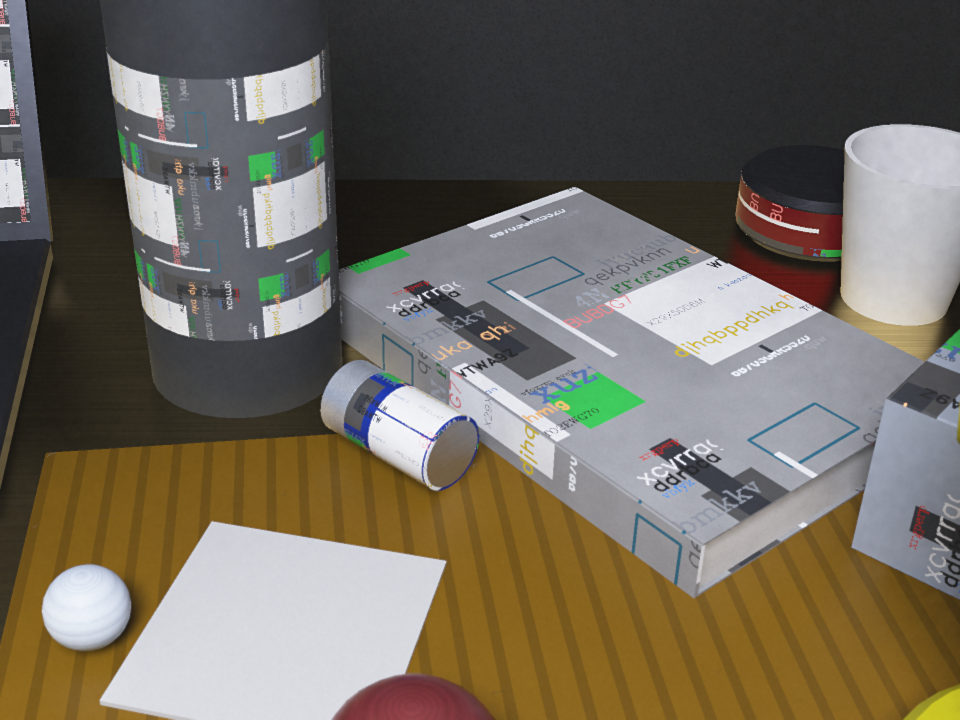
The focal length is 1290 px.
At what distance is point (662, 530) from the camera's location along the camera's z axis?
475 millimetres

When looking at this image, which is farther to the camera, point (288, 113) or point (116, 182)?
point (116, 182)

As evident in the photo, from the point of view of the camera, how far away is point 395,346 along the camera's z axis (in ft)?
1.914

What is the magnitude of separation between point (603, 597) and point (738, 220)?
12.47 inches

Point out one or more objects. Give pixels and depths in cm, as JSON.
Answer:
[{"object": "tile", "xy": [275, 628], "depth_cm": 45.4}, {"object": "ball", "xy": [86, 607], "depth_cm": 42.9}]

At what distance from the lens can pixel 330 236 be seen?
1.816 feet

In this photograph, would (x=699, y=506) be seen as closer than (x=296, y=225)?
Yes

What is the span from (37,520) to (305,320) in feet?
0.447

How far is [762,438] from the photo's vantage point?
0.516 meters

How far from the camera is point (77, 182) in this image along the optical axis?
2.506 ft

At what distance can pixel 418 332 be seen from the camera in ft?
1.899

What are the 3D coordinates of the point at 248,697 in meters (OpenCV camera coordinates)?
(-0.077, 0.112, 0.427)

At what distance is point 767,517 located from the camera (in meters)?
0.489

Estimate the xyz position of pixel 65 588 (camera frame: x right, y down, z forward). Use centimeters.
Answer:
(-13.9, 7.7, 43.2)

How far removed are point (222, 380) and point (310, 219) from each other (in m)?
0.081

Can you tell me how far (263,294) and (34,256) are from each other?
0.189 metres

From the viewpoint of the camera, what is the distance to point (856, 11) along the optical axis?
889mm

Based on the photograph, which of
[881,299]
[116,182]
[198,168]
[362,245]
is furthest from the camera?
[116,182]
